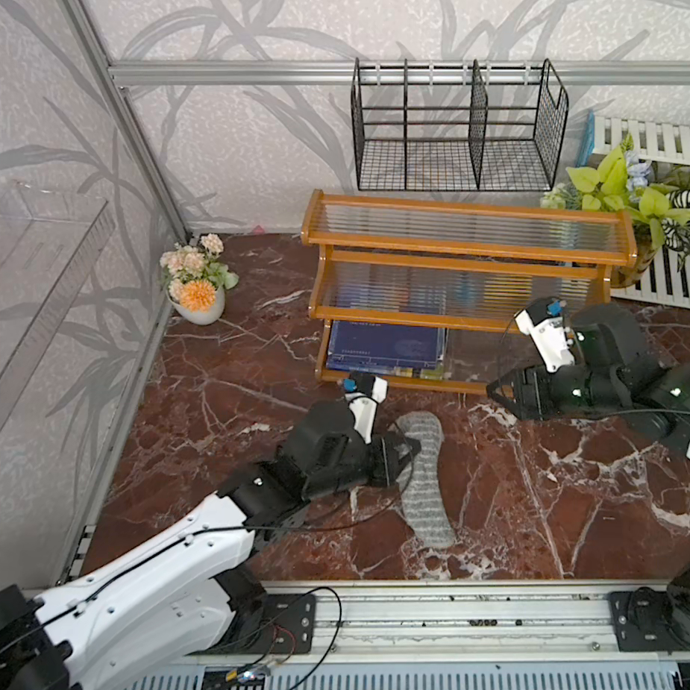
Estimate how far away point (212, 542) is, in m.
0.526
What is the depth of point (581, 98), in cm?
103.6
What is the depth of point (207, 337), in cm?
105.9
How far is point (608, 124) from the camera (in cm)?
103.3
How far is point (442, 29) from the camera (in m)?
0.928
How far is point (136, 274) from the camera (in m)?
1.106
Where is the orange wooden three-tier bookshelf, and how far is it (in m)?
(406, 292), 1.076 m
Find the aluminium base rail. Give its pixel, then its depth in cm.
(516, 626), 76.2 cm
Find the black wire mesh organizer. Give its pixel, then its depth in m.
(443, 126), 1.072 m
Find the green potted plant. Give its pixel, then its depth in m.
(619, 180), 0.943 m
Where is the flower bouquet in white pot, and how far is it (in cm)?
(195, 277), 99.9 cm
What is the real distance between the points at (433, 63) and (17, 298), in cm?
73.7
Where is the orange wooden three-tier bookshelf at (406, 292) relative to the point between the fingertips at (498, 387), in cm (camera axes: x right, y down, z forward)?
-13.6, -12.3, 31.7
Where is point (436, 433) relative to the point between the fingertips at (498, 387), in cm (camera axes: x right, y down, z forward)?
-8.5, 8.1, 6.2
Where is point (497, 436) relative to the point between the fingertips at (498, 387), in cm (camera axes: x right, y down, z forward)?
2.2, 11.6, 17.2
